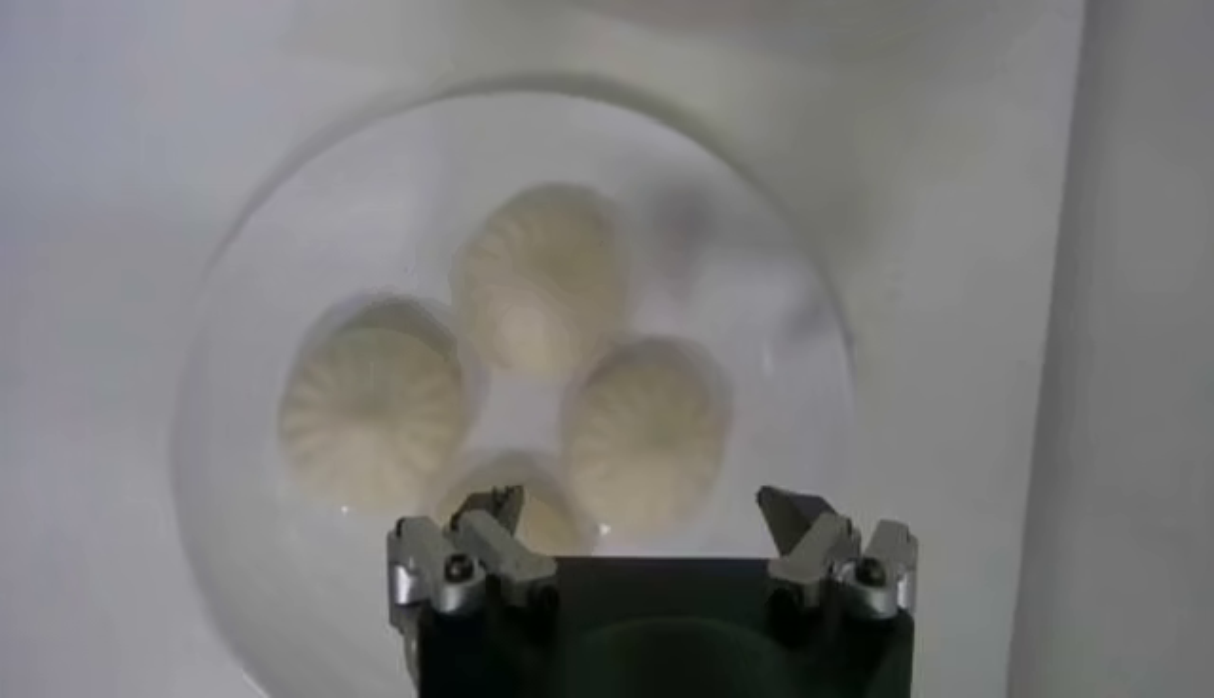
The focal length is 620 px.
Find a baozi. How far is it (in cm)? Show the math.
Location: (541, 275)
Edges: (540, 186), (540, 378)
Size in the image = 378 - 186 = 192 px
Real size ~ 9.1 cm
Distance = focal length * real size / size in the image = 620 * 9.1 / 192 = 29.4 cm
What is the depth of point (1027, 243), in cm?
34.6
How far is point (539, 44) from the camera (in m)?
0.304
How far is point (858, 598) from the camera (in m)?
0.148
